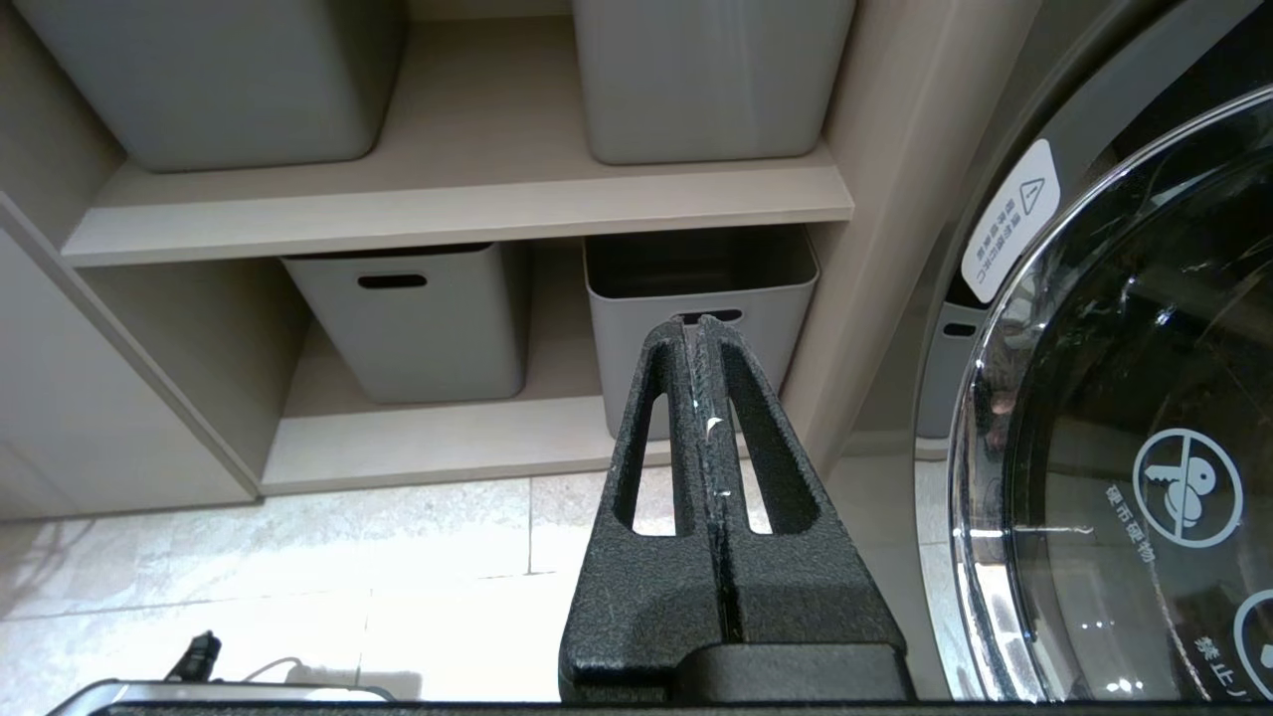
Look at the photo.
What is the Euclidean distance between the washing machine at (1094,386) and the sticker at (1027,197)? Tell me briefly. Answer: The Euclidean distance from the washing machine at (1094,386) to the sticker at (1027,197) measures 4.7 in.
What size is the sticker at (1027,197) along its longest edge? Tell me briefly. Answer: The estimate for the length of the sticker at (1027,197) is 3.2 in.
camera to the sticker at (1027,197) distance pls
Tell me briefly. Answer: In camera coordinates, the sticker at (1027,197) has a depth of 13.3 in.
